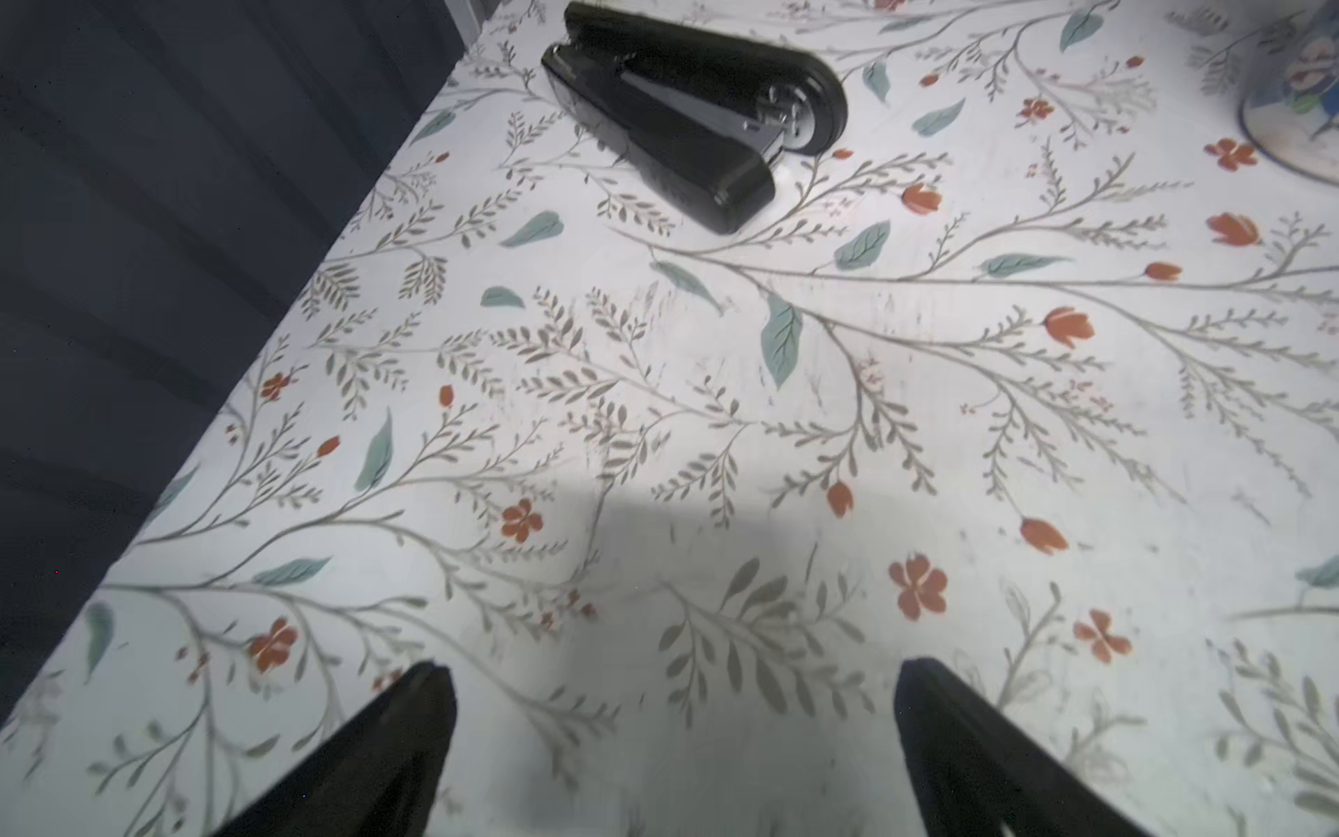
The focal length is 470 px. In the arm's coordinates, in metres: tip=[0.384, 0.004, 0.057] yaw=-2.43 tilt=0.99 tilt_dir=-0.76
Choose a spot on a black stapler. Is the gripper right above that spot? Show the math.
Black stapler: pixel (694, 102)
Spot straight below the gripper: (692, 688)
Error right in the image ≈ 0.010 m
Error up in the image ≈ 0.223 m
Image right, in the arm's axes = (cos(yaw), sin(yaw)) = (cos(-2.43), sin(-2.43)) = (-0.757, -0.653)
Image up, in the arm's axes = (-sin(yaw), cos(yaw)) = (0.653, -0.757)
Move = error right · image right + error up · image up = 0.010 · (-0.757, -0.653) + 0.223 · (0.653, -0.757) = (0.138, -0.175) m
Target = tip + move = (0.384, 0.004) + (0.138, -0.175) = (0.522, -0.171) m
Length of the move = √(0.138² + (-0.175)²) = 0.223 m
Lined up (within 0.02 m)? 0.223 ≥ 0.02, so no
